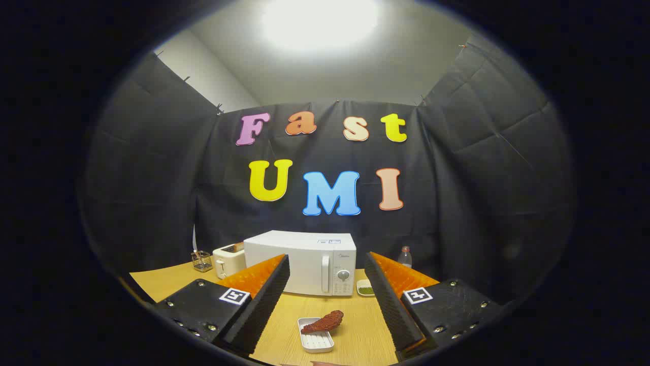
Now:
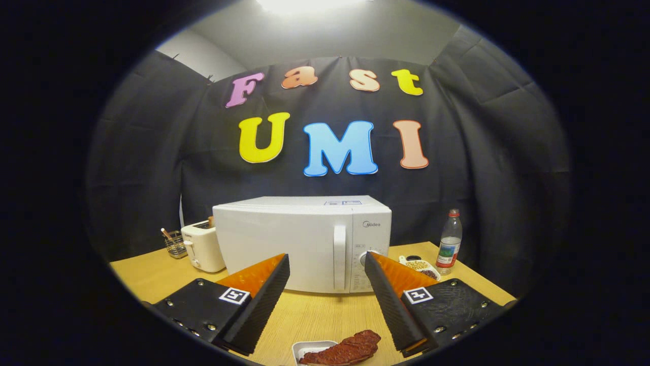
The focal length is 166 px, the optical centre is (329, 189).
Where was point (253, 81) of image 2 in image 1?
[260, 121]
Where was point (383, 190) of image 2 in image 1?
[363, 227]
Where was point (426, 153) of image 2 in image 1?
[402, 197]
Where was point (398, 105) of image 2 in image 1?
[382, 153]
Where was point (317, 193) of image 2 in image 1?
[312, 230]
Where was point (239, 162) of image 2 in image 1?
[249, 198]
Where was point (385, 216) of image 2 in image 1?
[353, 252]
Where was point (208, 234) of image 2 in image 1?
[237, 256]
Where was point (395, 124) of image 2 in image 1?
[378, 172]
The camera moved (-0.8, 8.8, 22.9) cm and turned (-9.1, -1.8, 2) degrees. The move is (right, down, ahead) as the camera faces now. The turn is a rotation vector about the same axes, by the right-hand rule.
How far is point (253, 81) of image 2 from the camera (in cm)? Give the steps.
In image 1: (260, 121)
Lens distortion: too large to triangulate
Estimated depth ≈ 82.8 cm
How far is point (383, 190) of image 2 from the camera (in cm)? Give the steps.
In image 1: (363, 227)
Lens distortion: too large to triangulate
Estimated depth ≈ 72.5 cm
